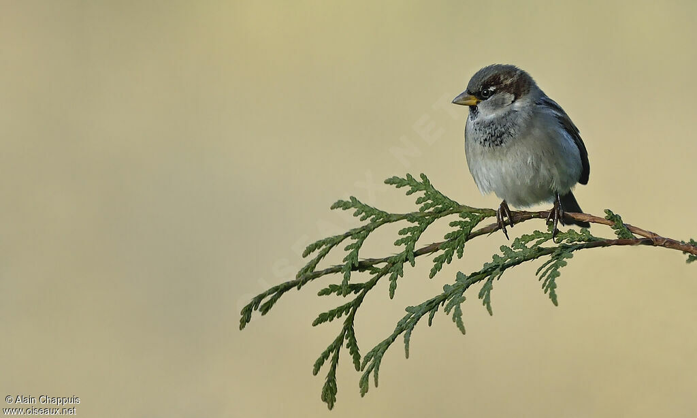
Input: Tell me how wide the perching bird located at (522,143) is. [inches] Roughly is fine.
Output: Somewhere near 2 inches.
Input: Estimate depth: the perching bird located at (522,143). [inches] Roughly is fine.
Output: Looks like 19 inches.
